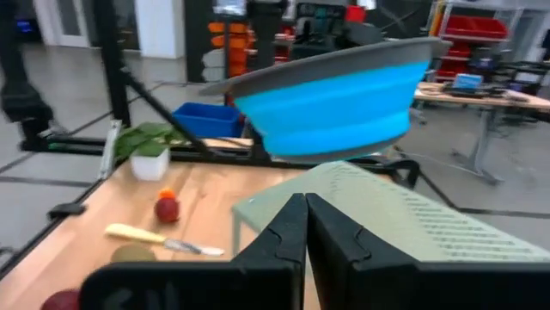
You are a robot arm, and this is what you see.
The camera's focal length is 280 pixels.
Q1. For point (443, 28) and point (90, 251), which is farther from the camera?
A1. point (443, 28)

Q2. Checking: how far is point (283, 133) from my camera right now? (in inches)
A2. about 9.2 inches

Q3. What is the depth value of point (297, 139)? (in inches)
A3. about 9.1 inches

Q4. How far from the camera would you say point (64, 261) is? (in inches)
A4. about 17.2 inches

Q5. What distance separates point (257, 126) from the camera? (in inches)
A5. about 9.9 inches

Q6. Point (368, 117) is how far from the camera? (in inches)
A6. about 8.4 inches

